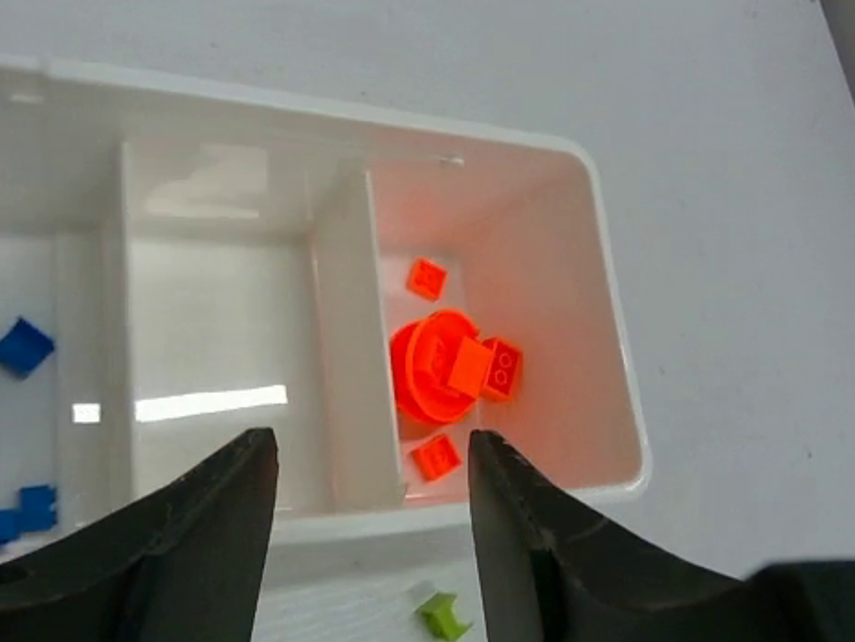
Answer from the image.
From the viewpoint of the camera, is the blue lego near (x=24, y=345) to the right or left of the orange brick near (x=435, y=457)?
Left.

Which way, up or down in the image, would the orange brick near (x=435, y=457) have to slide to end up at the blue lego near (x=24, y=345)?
Up.

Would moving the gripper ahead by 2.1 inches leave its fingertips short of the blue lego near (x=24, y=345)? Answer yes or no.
Yes.

